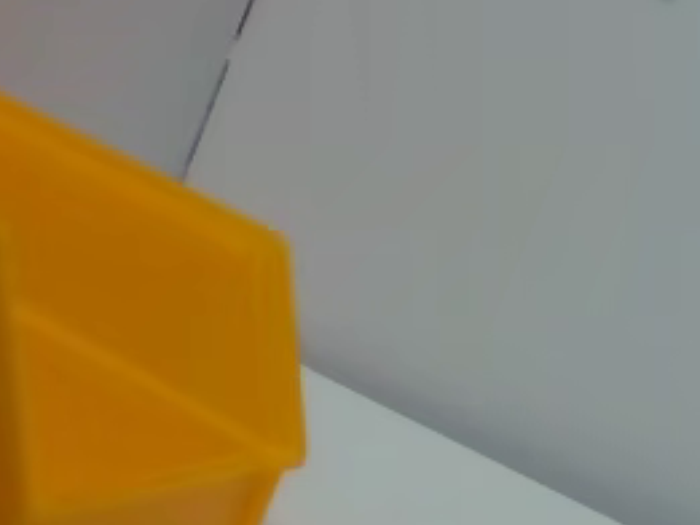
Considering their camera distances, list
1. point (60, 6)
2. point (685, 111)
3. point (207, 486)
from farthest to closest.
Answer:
1. point (685, 111)
2. point (60, 6)
3. point (207, 486)

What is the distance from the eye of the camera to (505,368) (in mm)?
873

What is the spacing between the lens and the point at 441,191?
875 millimetres

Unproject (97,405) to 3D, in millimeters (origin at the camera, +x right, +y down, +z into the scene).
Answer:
(-81, 46, 534)

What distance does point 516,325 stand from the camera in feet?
2.85

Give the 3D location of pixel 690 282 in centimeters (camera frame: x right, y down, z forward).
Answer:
(17.7, 1.0, 83.8)

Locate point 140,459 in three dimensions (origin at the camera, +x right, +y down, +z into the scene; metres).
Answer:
(-0.066, 0.063, 0.524)

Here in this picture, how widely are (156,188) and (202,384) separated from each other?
6.6cm

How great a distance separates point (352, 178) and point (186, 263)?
370 millimetres

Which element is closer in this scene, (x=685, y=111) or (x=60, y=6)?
(x=60, y=6)

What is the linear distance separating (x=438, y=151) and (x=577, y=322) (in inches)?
4.67

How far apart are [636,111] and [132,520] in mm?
471

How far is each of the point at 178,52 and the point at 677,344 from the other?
0.30 m

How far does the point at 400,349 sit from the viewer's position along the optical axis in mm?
891

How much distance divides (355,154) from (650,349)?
19.1cm

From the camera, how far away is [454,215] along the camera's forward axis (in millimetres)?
874

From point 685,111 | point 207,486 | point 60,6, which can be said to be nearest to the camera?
point 207,486

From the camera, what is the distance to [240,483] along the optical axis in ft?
1.61

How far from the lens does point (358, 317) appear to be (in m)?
0.90

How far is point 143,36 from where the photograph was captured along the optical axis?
81.2cm

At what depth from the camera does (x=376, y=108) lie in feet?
2.90

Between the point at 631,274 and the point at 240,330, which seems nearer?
the point at 240,330

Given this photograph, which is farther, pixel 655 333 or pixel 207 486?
pixel 655 333
